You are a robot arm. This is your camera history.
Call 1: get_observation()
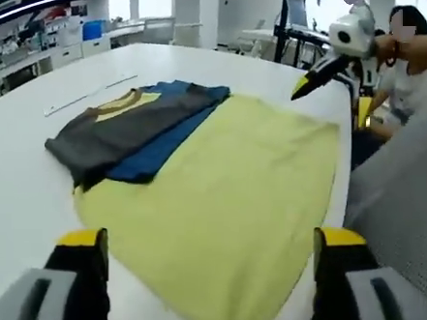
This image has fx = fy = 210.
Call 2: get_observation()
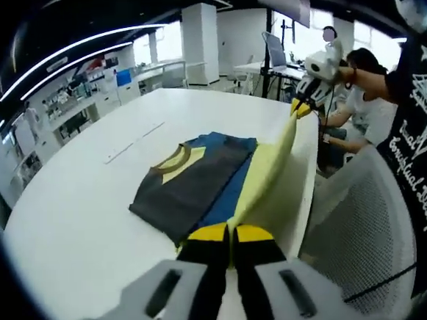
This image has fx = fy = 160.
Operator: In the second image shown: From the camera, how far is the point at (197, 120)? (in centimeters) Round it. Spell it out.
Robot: Sixty centimetres.
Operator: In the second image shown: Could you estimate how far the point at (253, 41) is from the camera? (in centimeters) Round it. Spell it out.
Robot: Three hundred sixty-five centimetres.
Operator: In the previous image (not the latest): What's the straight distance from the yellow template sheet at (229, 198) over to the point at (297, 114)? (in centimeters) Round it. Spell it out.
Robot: Twenty-five centimetres.
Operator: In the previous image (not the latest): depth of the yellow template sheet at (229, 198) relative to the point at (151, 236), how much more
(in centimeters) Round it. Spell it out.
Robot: Four centimetres.
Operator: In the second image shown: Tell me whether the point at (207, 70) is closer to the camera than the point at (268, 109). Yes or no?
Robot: No.
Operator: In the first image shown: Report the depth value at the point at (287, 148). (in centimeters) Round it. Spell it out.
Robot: Twenty-nine centimetres.
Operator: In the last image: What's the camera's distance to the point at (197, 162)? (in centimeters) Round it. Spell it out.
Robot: Forty centimetres.
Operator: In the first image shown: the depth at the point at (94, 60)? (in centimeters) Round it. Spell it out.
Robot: Seventy-seven centimetres.
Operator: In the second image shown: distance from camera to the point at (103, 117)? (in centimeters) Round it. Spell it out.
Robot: Eighty-three centimetres.
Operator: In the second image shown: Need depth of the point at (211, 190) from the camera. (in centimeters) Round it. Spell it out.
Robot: Thirty-two centimetres.
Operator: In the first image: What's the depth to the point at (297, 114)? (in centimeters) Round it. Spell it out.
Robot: Thirty-eight centimetres.
